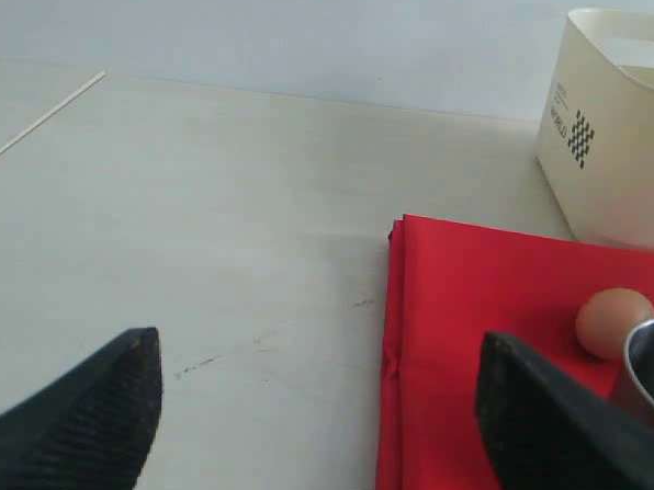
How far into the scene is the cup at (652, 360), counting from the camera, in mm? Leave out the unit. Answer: 262
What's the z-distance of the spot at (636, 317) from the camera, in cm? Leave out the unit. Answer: 31.8
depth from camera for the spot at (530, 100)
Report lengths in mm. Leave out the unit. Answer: 645
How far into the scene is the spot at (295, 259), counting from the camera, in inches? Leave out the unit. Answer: 16.7
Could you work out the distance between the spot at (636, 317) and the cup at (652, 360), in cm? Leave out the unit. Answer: 6.2
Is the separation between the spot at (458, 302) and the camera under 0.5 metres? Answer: yes
